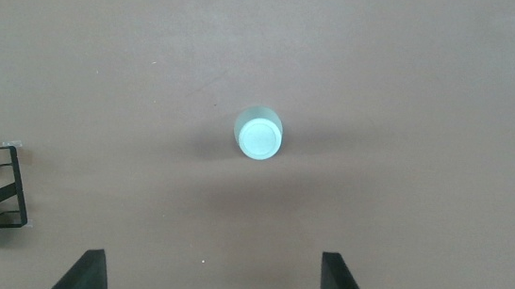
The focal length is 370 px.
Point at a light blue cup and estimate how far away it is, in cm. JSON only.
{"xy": [259, 131], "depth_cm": 48.1}
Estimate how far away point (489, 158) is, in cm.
56.1
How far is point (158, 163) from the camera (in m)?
0.57
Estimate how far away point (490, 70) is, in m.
0.54
